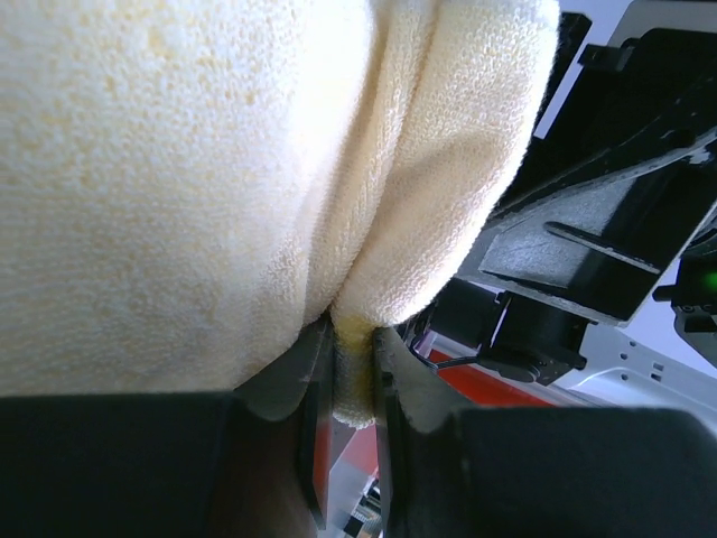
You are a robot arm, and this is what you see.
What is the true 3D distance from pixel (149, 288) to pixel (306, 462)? roughly 1.8 in
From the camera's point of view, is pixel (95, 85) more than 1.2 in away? yes
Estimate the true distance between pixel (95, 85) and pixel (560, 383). roughly 16.6 in
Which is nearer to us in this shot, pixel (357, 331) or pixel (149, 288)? pixel (149, 288)
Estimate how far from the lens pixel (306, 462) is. roughly 2.9 in
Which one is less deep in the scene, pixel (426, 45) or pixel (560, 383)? pixel (426, 45)
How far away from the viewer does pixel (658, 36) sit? roughly 6.4 in
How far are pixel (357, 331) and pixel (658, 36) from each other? roughly 6.2 in
